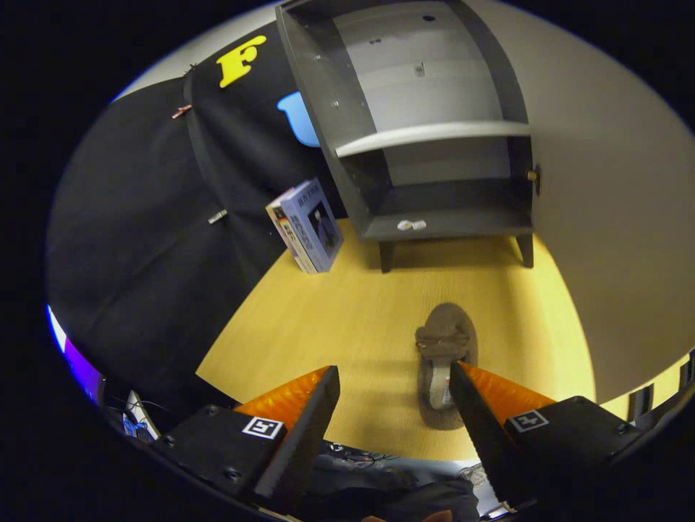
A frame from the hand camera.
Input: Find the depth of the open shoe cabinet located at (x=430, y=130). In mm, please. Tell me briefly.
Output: The camera is separated from the open shoe cabinet located at (x=430, y=130) by 311mm.
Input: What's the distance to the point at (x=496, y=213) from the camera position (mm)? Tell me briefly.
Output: The camera sees the point at (x=496, y=213) at a depth of 386mm.
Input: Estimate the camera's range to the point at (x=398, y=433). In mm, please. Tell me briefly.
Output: The range from the camera to the point at (x=398, y=433) is 255mm.
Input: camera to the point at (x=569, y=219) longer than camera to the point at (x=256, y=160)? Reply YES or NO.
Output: NO
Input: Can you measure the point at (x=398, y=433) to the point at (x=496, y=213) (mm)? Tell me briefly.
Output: From the point at (x=398, y=433) to the point at (x=496, y=213) it is 477mm.
